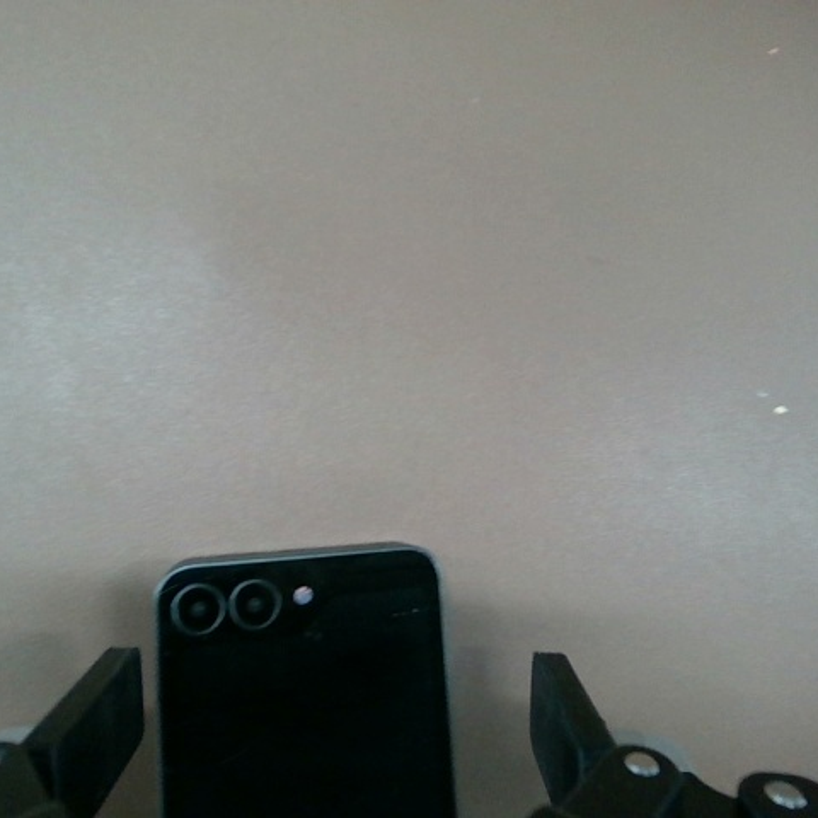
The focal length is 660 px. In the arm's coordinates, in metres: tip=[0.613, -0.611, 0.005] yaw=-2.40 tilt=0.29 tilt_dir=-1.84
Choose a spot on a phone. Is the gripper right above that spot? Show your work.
Phone: pixel (304, 680)
Going straight down, the gripper lands at: (338, 666)
Error right in the image ≈ -0.010 m
Error up in the image ≈ 0.001 m
Image right, in the arm's axes = (cos(yaw), sin(yaw)) = (cos(-2.40), sin(-2.40)) = (-0.737, -0.675)
Image up, in the arm's axes = (-sin(yaw), cos(yaw)) = (0.675, -0.737)
Move = error right × image right + error up × image up = -0.010 × (-0.737, -0.675) + 0.001 × (0.675, -0.737) = (0.008, 0.006) m
Goal = tip + move = (0.613, -0.611) + (0.008, 0.006) = (0.621, -0.605) m
Distance to move = √(0.008² + 0.006²) = 0.010 m
Lined up (within 0.02 m)? 0.010 < 0.02, so yes
